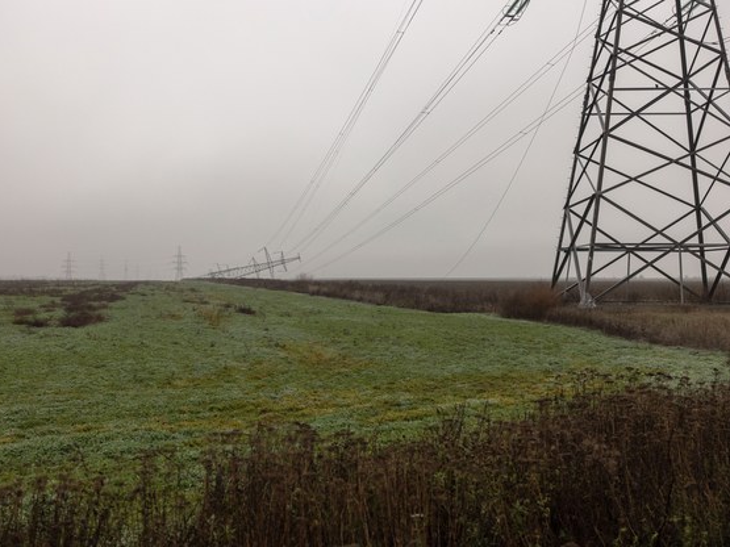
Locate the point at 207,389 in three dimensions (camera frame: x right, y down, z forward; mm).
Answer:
(-4033, 2981, 13142)

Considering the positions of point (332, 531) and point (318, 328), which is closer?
point (332, 531)

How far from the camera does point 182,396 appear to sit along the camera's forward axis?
1241 cm

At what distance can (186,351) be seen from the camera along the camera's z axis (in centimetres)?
1800

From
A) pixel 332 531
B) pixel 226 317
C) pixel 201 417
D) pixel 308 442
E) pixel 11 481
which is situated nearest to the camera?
pixel 332 531

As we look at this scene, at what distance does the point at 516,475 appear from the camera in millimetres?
4529

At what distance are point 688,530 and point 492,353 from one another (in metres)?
14.1

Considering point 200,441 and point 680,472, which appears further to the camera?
point 200,441

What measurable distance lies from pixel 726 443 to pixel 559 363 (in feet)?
35.5

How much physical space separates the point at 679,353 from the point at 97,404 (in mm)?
16838

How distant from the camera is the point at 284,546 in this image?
3929mm

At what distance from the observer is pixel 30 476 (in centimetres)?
714

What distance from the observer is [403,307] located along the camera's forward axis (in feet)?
124

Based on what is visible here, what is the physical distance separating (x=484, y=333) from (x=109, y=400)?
48.9 ft

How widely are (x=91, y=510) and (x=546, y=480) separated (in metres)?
3.82

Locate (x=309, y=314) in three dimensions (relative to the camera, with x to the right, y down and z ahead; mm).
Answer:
(-3280, 2474, 30544)

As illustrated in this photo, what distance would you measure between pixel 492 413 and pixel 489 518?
562 cm

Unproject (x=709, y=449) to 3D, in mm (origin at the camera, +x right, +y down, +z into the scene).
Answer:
(3562, 1818, 5346)

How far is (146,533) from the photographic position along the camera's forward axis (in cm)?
393

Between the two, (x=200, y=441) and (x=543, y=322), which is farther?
(x=543, y=322)

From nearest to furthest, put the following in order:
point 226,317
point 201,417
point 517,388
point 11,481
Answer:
1. point 11,481
2. point 201,417
3. point 517,388
4. point 226,317

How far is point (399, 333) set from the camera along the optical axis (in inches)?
886

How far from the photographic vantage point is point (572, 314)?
79.3ft
